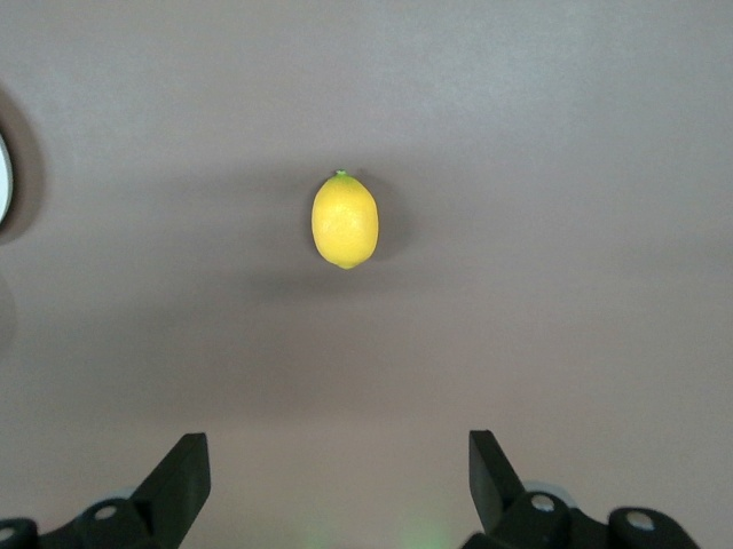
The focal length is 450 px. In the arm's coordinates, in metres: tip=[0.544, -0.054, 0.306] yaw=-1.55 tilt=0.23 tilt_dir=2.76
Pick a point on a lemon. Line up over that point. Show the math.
Lemon: pixel (345, 222)
Spot straight below the gripper: (382, 238)
Gap right in the picture ≈ -0.030 m
Gap up in the picture ≈ 0.028 m
Picture right, in the arm's axes = (cos(yaw), sin(yaw)) = (cos(-1.55), sin(-1.55)) = (0.021, -1.000)
Picture up, in the arm's axes = (-sin(yaw), cos(yaw)) = (1.000, 0.021)
Move = gap right × picture right + gap up × picture up = -0.030 × (0.021, -1.000) + 0.028 × (1.000, 0.021) = (0.027, 0.031) m
Goal = tip + move = (0.544, -0.054) + (0.027, 0.031) = (0.571, -0.023) m
Length of the move = √(0.027² + 0.031²) = 0.041 m
Already lined up (within 0.02 m)? 0.041 ≥ 0.02, so no
